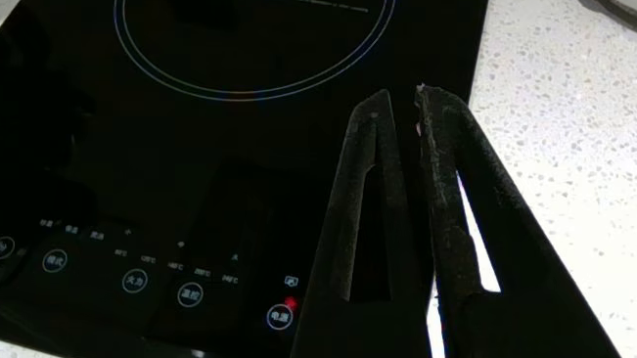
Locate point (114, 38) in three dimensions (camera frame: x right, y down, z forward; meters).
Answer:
(-0.131, -0.092, 0.414)

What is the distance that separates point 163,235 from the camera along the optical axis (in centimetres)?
34.2

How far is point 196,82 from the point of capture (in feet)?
1.282

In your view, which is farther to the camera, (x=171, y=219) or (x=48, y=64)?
(x=48, y=64)

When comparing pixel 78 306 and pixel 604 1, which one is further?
pixel 604 1

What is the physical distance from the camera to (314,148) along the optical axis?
36.1 cm

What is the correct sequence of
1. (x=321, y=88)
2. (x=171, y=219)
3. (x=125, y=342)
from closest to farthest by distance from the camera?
1. (x=125, y=342)
2. (x=171, y=219)
3. (x=321, y=88)

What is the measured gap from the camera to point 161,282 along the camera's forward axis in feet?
1.084

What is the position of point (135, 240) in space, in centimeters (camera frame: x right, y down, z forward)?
(-9.5, 3.2, 34.3)

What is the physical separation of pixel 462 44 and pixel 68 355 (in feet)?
0.915

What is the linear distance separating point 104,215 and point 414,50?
206 mm

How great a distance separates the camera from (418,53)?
0.388 metres

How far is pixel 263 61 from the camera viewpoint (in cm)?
39.4

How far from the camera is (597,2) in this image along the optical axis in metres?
0.404

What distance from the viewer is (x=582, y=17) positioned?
0.399m

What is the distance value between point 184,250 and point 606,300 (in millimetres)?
216

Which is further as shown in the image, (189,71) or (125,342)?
(189,71)

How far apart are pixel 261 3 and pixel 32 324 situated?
23.4 centimetres

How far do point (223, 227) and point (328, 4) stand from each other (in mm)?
168

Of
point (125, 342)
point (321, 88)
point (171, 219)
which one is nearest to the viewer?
point (125, 342)

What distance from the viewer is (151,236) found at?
1.126ft

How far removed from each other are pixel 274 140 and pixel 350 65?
0.070 meters

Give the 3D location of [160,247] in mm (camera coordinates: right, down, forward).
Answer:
(-81, 35, 339)
